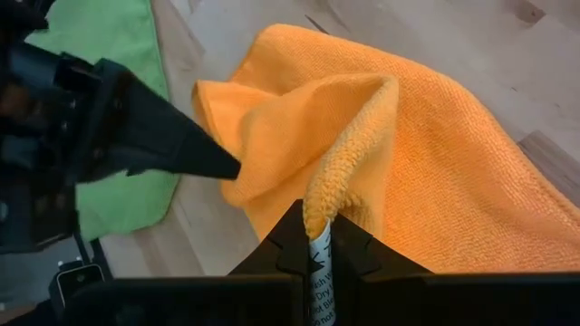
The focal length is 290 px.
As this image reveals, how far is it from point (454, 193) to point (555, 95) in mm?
73

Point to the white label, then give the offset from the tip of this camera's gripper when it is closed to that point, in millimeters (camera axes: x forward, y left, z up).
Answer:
(317, 263), offset (-29, 3, -9)

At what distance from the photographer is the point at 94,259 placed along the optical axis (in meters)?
0.360

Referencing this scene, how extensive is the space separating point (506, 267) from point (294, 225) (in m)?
0.149

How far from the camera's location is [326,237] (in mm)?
83

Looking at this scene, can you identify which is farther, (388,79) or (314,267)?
(388,79)

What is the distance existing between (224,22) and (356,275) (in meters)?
0.285

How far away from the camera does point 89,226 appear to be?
1.240 feet

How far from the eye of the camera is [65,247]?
0.369m

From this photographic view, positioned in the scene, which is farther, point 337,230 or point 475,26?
point 475,26

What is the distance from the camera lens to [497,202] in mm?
162

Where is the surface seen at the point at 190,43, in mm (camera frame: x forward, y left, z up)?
(307, 103, 126)

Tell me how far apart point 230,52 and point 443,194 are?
21.8cm

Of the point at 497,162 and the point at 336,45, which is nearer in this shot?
the point at 497,162

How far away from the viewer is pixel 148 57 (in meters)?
0.337

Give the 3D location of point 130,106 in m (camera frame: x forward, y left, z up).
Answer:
(0.146, 0.079, 0.029)

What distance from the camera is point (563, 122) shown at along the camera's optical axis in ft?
0.507

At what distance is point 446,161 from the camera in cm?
18.0
